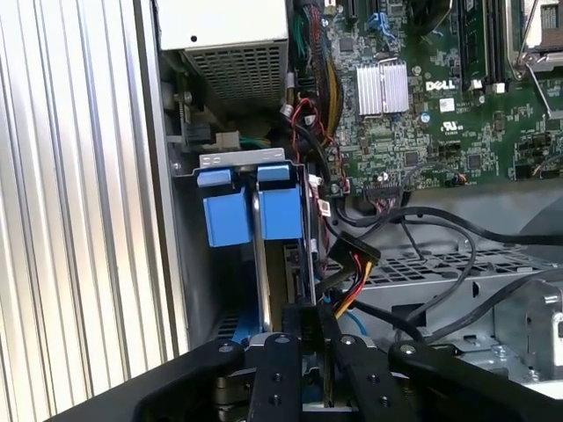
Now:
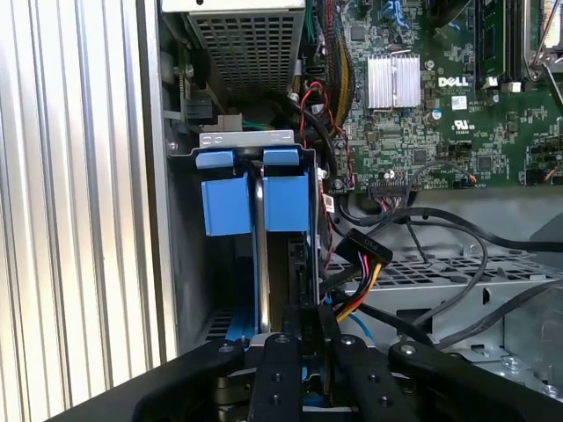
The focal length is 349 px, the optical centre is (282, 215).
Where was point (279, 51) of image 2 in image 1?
[269, 73]
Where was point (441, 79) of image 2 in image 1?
[428, 83]
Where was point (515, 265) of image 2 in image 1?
[505, 258]
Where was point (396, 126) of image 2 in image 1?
[387, 130]
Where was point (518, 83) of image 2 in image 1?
[502, 84]
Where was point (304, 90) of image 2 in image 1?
[298, 102]
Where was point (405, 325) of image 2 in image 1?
[399, 321]
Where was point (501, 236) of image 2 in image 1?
[493, 230]
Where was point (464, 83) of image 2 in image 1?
[450, 86]
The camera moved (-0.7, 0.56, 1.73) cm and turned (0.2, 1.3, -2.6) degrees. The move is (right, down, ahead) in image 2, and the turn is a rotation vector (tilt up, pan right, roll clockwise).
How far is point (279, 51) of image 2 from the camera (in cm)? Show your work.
Same point in image 1: (269, 73)
Lens distortion: small
With the camera's turn undone = (269, 73) rotated by (-0.2, -1.3, 2.6) degrees = (268, 74)
Parallax in y = 74 - 51 = 23 px
Pixels from centre = 74 - 215 = -141 px
Depth = (focal length * move down - pixels from centre * move ahead) / parallax = (349 * 0.56 - (-141) * 1.73) / 23 = (195.44 - (-243.93)) / 23 = 439.37 / 23 = 19.1 cm
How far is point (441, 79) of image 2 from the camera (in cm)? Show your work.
Same point in image 1: (428, 83)
Lens distortion: small
With the camera's turn undone = (428, 83) rotated by (-0.2, -1.3, 2.6) degrees = (424, 92)
Parallax in x = 424 - 441 = -17 px
Pixels from centre = 424 - 282 = 142 px
Depth = (focal length * move right - pixels from centre * move ahead) / parallax = (349 * (-0.7) - 142 * 1.73) / (-17) = (-244.3 - 245.66) / (-17) = -489.96 / (-17) = 28.8 cm
